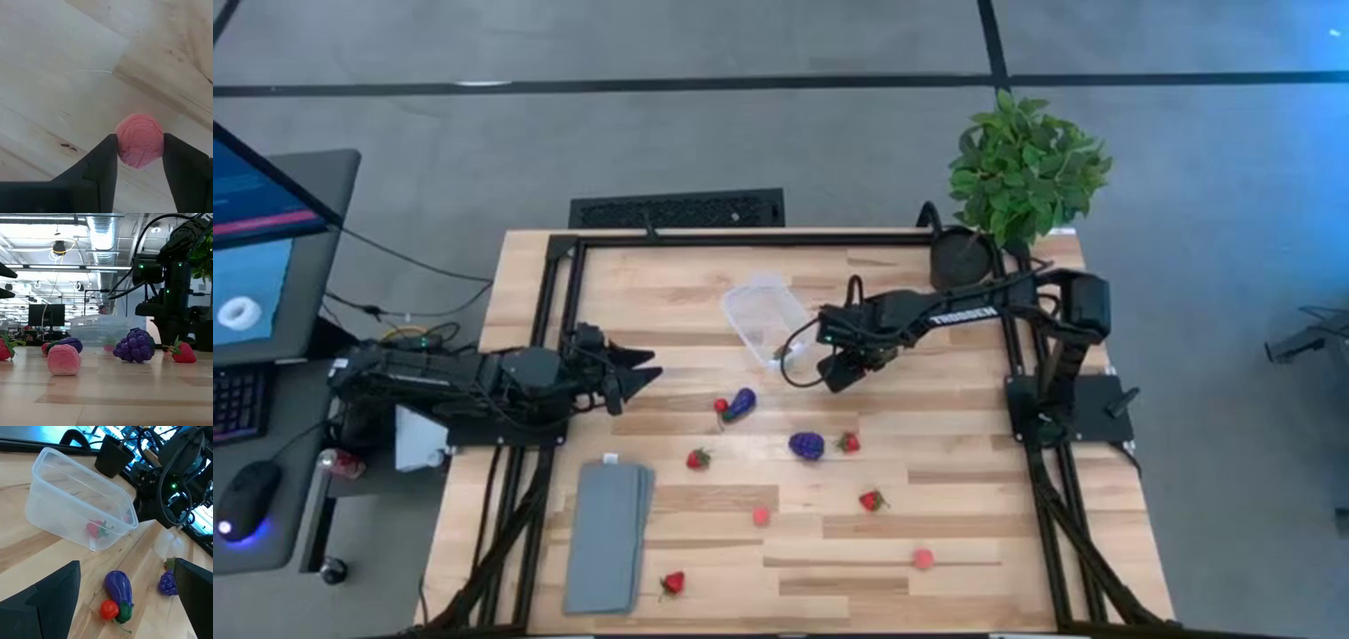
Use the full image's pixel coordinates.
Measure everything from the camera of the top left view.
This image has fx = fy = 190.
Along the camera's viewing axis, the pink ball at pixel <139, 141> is 9.9 cm out.
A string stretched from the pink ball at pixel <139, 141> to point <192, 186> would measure 3.7 cm.
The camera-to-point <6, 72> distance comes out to 12.2 cm.
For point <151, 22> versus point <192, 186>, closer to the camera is point <192, 186>.
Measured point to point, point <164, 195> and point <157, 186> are 0.9 cm apart.
